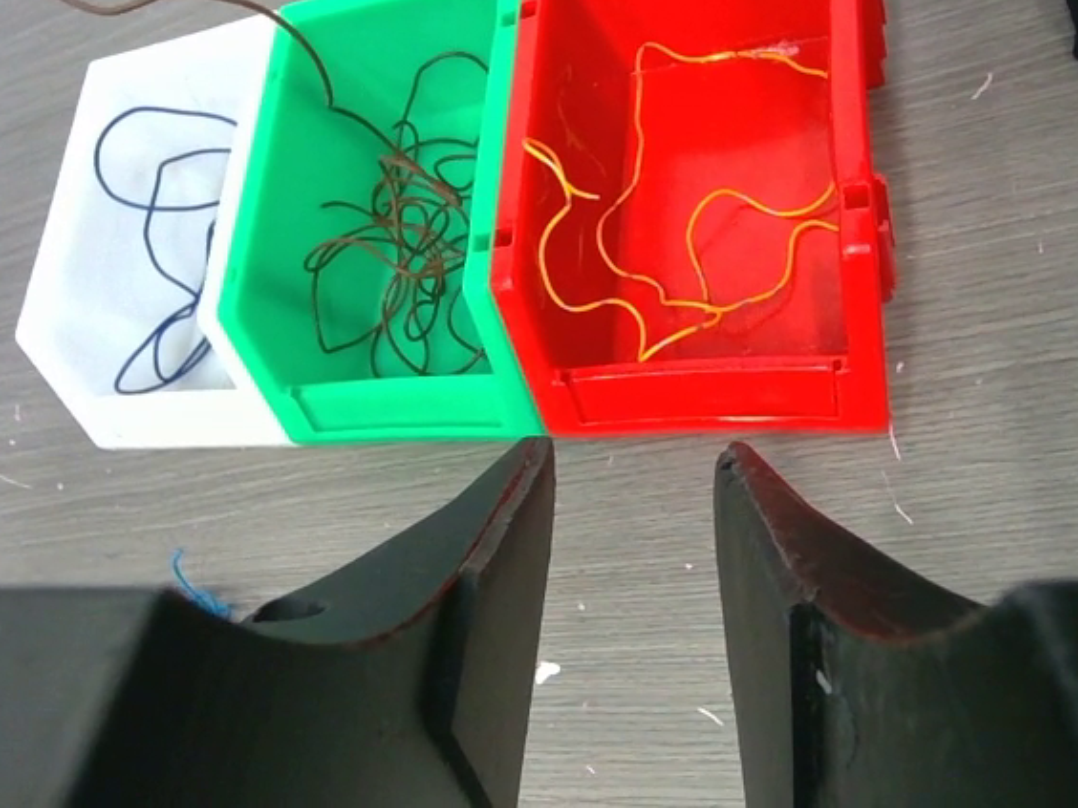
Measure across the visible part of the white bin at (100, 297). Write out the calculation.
Physical size ≈ 18.5 cm
Opposite edges: (140, 50), (153, 447)
Apparent size = √((153 − 140)² + (447 − 50)²) = 397 px
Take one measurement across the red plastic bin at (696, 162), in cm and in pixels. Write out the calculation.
Physical size ≈ 11.9 cm
Opposite edges: (505, 165), (870, 160)
Apparent size = √((870 − 505)² + (165 − 160)²) = 365 px
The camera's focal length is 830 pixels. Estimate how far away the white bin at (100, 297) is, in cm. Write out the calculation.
Depth = focal length × physical size ÷ apparent size = 830 × 18.5 ÷ 397 = 38.7 cm
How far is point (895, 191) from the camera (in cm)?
31.0
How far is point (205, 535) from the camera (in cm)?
39.1
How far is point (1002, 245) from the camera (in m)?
0.290
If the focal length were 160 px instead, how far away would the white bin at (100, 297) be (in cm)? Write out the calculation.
Depth = focal length × physical size ÷ apparent size = 160 × 18.5 ÷ 397 = 7.5 cm
